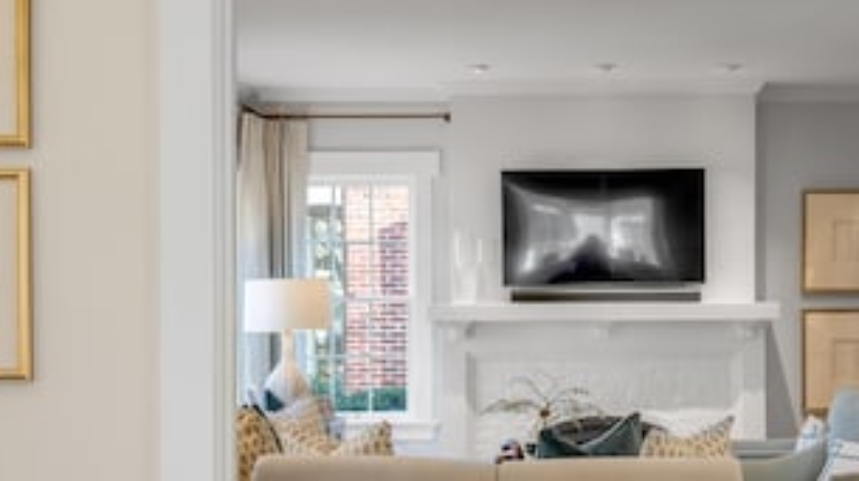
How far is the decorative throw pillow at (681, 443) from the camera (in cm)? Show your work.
Endpoints: (643, 441), (731, 436)
Physical size ≈ 31.8 cm
Size in the image = √((731 − 643)² + (441 − 436)²) = 88 px
Focal length ≈ 1540 px
Distance = focal length × physical size / size in the image = 1540 × 31.8 / 88 = 556.5 cm
